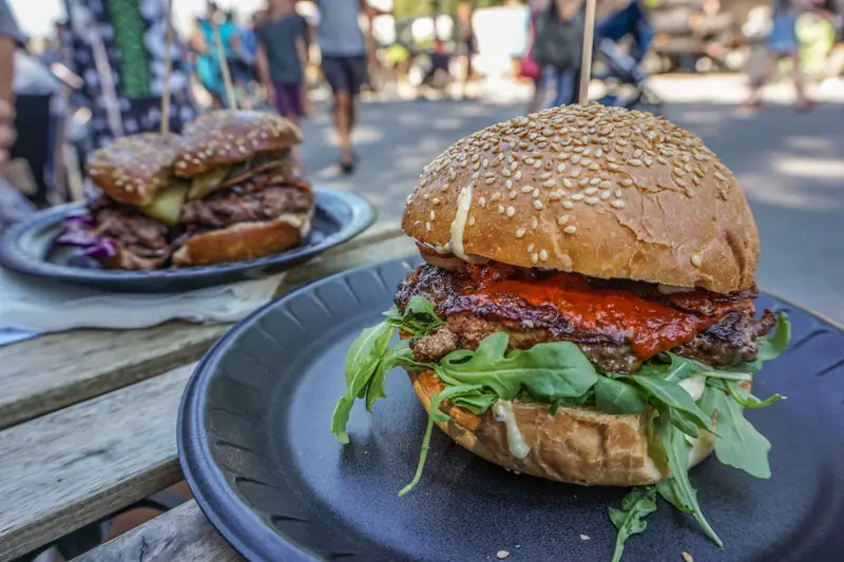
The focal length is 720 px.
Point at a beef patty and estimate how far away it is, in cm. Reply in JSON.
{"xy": [557, 328], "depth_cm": 22.9}
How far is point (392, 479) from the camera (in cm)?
22.0
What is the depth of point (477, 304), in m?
0.24
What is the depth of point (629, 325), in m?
0.23
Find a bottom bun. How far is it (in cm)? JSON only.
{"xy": [560, 440], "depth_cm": 21.6}
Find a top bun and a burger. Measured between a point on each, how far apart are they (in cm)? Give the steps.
Top bun: at (589, 201), depth ≈ 22.6 cm
Burger: at (581, 307), depth ≈ 23.2 cm
Offset across the image ≈ 3.3 cm
Depth offset = 23.2 − 22.6 = 0.6 cm
Distance = √(offset across the image² + depth offset²) = √(3.3² + 0.6²) = 3.4 cm
